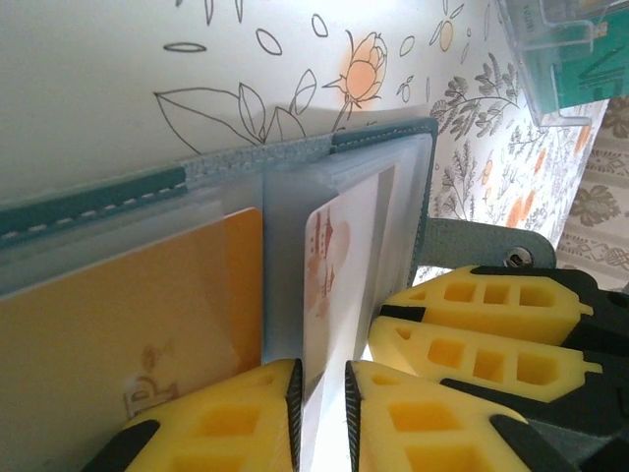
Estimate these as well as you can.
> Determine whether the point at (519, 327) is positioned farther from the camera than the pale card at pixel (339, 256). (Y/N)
Y
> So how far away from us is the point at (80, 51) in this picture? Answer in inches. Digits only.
2.1
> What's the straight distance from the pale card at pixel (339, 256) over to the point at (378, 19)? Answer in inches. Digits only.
2.5
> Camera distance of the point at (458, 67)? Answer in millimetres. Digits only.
143
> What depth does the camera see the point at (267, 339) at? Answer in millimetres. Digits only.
91
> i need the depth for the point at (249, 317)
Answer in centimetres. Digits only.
8.3
